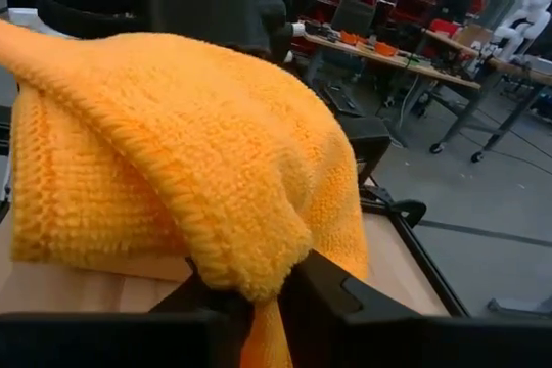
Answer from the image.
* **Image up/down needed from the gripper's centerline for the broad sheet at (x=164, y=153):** Up.
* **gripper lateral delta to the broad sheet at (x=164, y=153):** Left: 2.5 cm.
